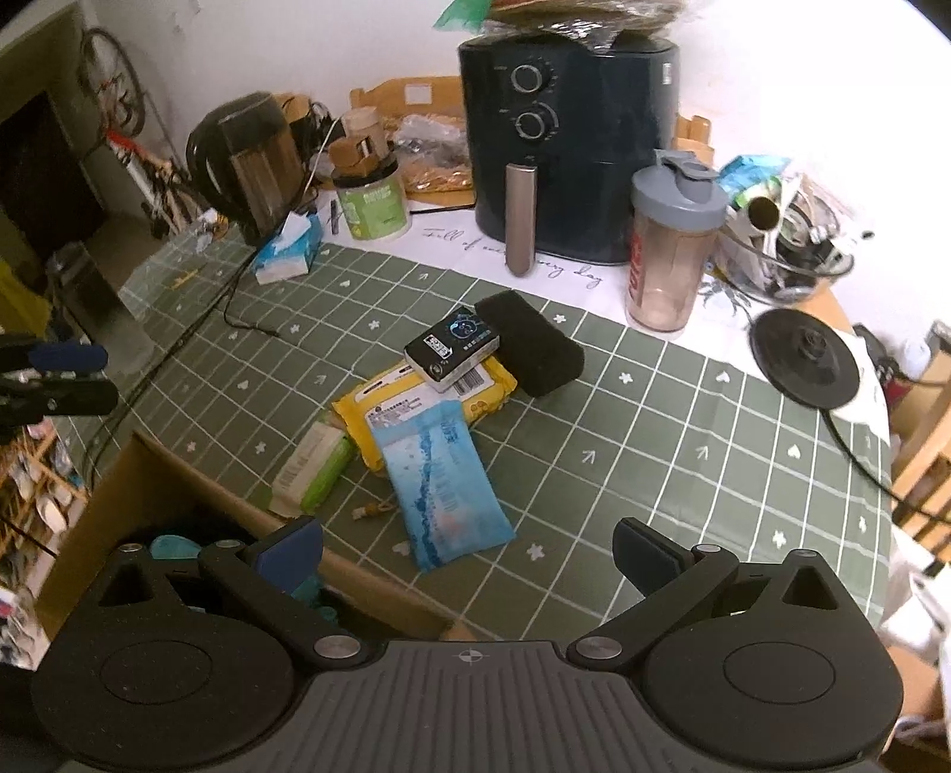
Operator: Suppose each object is pasted where the other one was. Is the air fryer now to the right or left of the green pack seen at (315, 470)? Return JSON.
Robot: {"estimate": "left"}
Operator: Which direction should a lid resting on the air fryer be shifted in the image to cover the yellow pack seen at (411, 405) instead, right or left? Return JSON.
Robot: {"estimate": "left"}
Operator: If the cardboard box seen at (192, 476) were shoved to the left across the picture, would it head toward the edge or the middle? Return JSON.
Robot: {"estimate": "the edge"}
